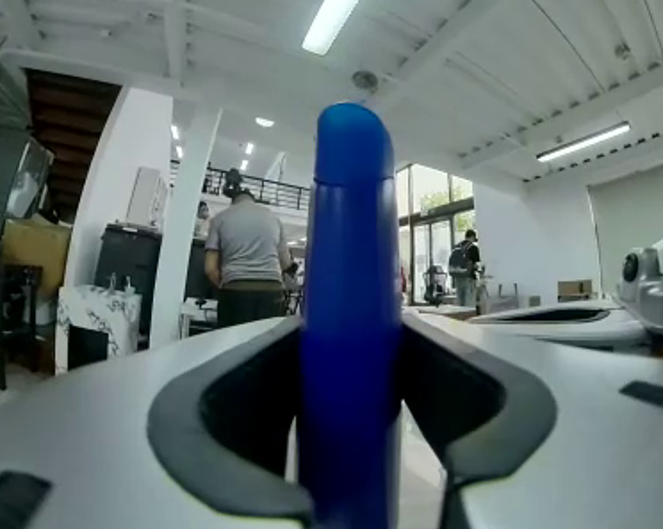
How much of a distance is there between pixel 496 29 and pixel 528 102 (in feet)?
3.693

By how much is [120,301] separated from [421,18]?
272.4 centimetres

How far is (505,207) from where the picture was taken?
452.0cm

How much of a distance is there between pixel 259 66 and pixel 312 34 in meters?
0.953

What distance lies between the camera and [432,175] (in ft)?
19.387

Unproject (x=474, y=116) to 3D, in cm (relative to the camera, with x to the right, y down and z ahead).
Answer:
(159.1, -154.7, 238.7)

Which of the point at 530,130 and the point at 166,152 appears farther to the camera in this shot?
the point at 166,152

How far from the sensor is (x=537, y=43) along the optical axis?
124.7cm

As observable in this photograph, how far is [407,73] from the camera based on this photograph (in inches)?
68.10

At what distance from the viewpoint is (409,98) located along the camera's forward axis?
7.312 feet

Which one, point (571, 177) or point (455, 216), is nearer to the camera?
point (571, 177)

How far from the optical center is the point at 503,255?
181.89 inches

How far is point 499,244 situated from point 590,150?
7.785 ft

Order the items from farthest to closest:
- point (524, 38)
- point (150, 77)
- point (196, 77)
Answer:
point (196, 77) > point (150, 77) > point (524, 38)

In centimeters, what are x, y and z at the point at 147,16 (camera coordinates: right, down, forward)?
(-150.5, -177.0, 126.9)

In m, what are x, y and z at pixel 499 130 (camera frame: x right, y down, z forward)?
(2.060, -1.514, 2.607)

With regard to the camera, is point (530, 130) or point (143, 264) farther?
point (530, 130)

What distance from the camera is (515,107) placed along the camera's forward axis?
2106 mm

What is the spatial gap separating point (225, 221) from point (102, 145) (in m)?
1.591

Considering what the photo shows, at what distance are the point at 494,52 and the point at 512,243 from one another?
388.4 centimetres

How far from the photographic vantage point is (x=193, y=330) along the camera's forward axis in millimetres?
2185

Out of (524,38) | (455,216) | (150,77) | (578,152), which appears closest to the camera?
(524,38)

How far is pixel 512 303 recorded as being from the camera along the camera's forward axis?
169.25 inches
